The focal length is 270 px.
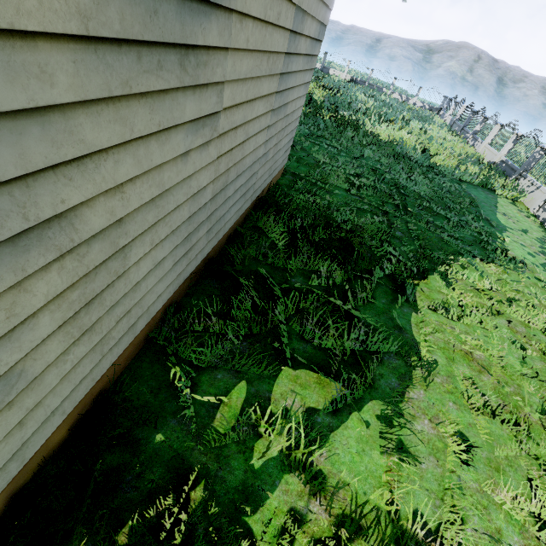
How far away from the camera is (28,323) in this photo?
1.55 metres

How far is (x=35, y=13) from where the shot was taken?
1015 mm

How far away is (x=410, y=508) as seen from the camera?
2508 mm

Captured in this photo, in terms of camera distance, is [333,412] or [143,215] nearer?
[143,215]

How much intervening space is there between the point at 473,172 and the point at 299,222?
1407cm

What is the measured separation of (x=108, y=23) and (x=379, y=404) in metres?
4.22

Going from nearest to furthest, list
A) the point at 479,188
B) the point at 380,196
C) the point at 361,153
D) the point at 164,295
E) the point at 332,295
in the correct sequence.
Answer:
the point at 164,295
the point at 332,295
the point at 380,196
the point at 361,153
the point at 479,188

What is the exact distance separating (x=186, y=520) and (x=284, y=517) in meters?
0.86

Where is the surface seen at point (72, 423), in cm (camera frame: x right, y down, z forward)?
(-179, 135, 245)

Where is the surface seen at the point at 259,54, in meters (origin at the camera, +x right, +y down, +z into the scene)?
(-0.15, -2.50, 3.11)

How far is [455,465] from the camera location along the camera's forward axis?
10.5 feet

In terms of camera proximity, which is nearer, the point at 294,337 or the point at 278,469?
the point at 278,469

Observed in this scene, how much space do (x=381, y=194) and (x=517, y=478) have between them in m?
7.54

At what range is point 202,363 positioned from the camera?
3.29 meters

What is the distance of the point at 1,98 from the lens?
1.02 meters

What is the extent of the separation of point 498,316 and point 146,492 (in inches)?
266

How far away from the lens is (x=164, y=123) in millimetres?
1969

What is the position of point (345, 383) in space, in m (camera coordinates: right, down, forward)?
(0.95, 1.46, 3.61)

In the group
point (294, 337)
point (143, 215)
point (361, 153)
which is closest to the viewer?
point (143, 215)

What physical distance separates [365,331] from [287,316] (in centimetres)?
132

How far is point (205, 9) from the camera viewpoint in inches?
75.7

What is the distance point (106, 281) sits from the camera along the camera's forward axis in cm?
205

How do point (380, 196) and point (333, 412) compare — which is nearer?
point (333, 412)
